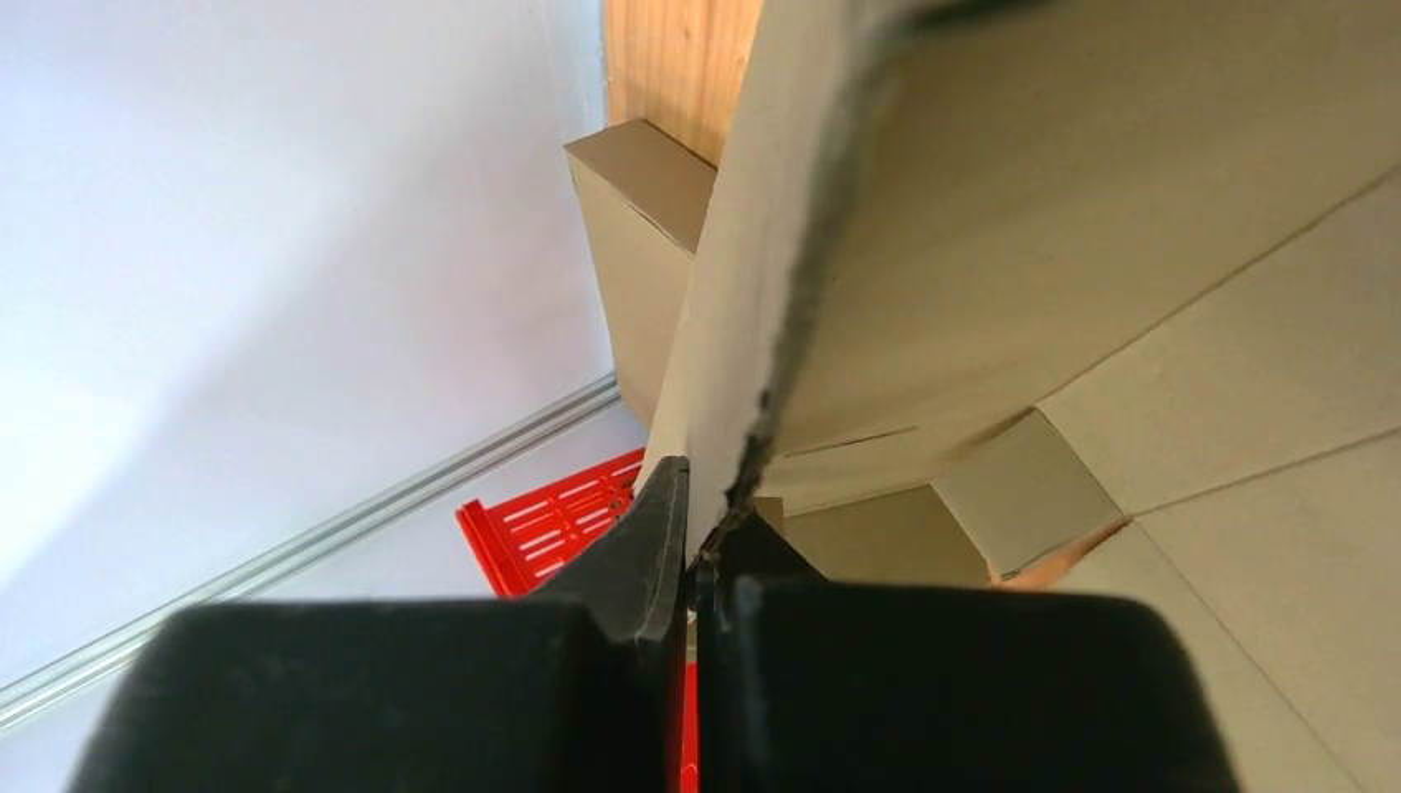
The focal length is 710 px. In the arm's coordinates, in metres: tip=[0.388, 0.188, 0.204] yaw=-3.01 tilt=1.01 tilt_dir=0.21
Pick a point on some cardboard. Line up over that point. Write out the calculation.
Cardboard: at (1028, 503)
Where the gripper would land: (966, 309)
Offset right in the image ≈ 0.019 m
Offset up in the image ≈ -0.165 m
Image right, in the arm's axes = (cos(yaw), sin(yaw)) = (cos(-3.01), sin(-3.01)) = (-0.991, -0.131)
Image up, in the arm's axes = (-sin(yaw), cos(yaw)) = (0.131, -0.991)
Move = offset right × image right + offset up × image up = 0.019 × (-0.991, -0.131) + (-0.165) × (0.131, -0.991) = (-0.040, 0.161) m
New position = tip + move = (0.388, 0.188) + (-0.040, 0.161) = (0.348, 0.349) m
Length of the move = √((-0.040)² + 0.161²) = 0.166 m
Lined up already (within 0.02 m)? 0.166 ≥ 0.02, so no
